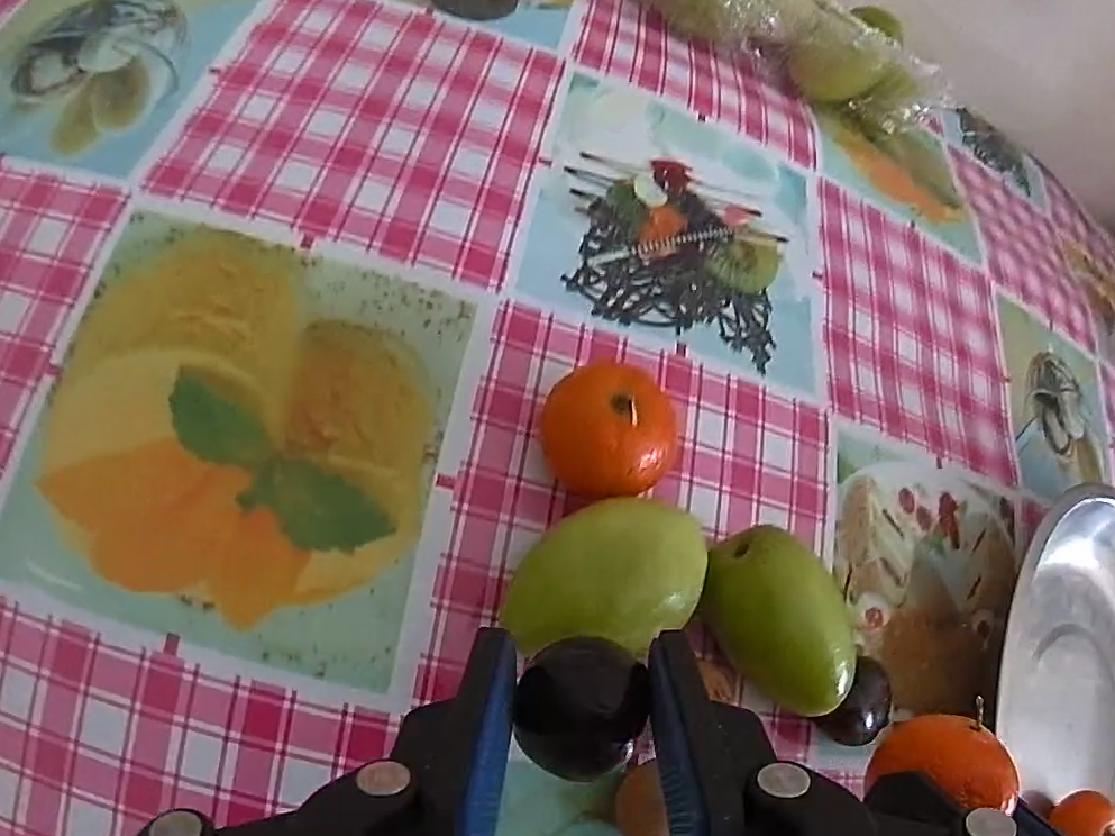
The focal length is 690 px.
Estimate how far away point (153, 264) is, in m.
0.168
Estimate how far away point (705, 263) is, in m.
0.243
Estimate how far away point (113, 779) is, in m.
0.126
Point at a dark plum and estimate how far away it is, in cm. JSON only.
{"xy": [582, 710], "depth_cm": 11.3}
